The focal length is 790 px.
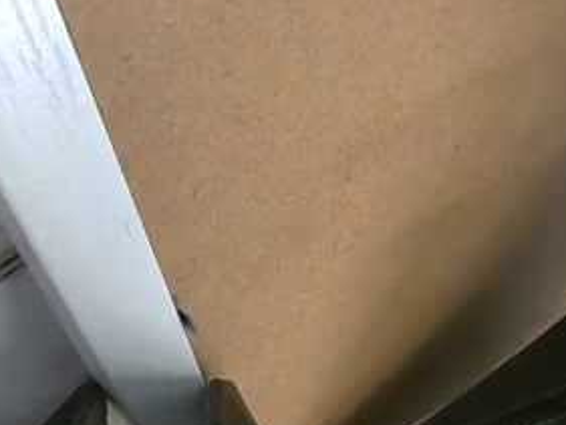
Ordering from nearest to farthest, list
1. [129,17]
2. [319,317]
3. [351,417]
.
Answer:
[129,17] → [319,317] → [351,417]

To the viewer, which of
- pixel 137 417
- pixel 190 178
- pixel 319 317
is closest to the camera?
pixel 190 178

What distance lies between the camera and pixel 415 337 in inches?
8.16

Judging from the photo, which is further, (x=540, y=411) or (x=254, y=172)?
(x=540, y=411)

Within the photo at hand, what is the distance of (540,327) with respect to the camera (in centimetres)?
26.4

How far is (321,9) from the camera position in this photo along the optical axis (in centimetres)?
12.2

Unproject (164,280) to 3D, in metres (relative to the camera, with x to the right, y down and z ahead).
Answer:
(-0.019, 0.011, 0.125)

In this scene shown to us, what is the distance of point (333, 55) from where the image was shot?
0.129 m

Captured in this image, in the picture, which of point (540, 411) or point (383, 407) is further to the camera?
point (383, 407)

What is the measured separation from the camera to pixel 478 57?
157 mm

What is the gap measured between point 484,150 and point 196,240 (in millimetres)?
76

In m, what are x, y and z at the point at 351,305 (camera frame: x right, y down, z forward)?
(0.015, 0.021, 0.177)

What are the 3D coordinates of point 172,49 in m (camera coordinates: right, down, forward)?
(-0.015, -0.022, 0.107)

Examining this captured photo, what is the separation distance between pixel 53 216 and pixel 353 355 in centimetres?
10.5

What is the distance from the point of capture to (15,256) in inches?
4.49

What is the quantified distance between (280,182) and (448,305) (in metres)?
0.089

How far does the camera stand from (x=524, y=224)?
0.213 metres

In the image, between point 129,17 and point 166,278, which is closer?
point 129,17

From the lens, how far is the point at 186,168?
0.121 m

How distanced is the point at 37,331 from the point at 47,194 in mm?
34

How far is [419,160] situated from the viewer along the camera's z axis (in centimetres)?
16.3

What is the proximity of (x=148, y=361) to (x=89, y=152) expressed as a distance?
0.156ft

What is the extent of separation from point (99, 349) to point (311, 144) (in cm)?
5.0
